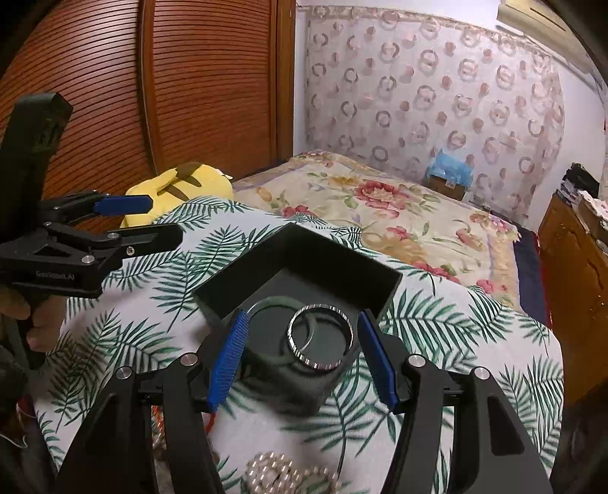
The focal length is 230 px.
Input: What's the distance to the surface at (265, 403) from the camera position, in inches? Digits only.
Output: 6.3
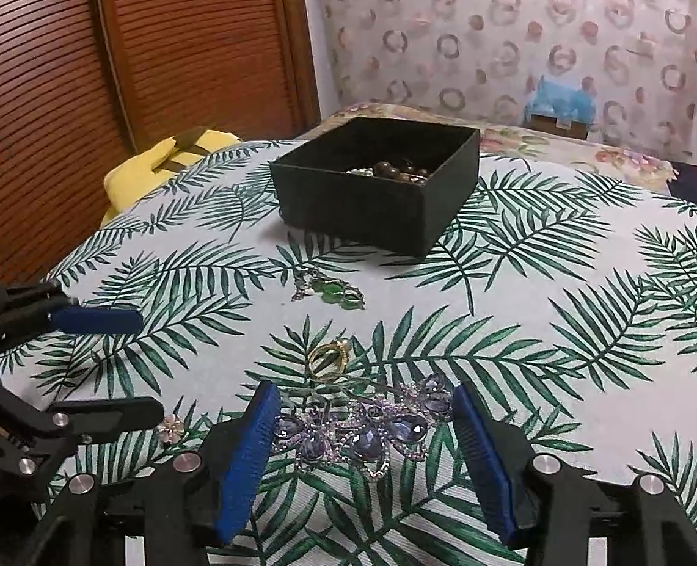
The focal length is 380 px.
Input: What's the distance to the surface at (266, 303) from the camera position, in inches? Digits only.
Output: 9.5
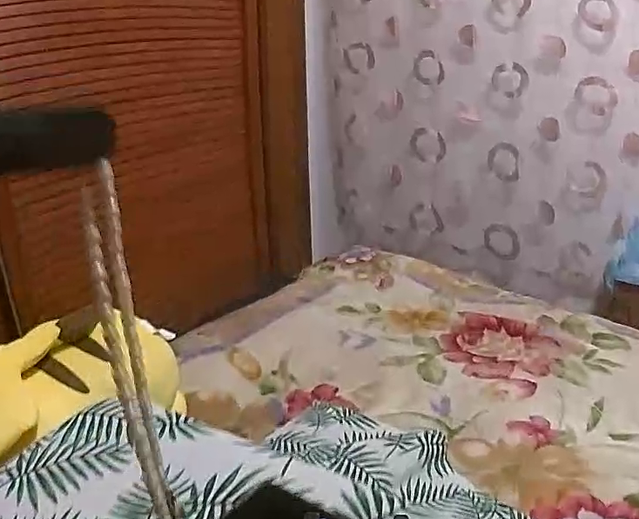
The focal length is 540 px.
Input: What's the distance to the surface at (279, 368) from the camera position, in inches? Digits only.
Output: 40.2
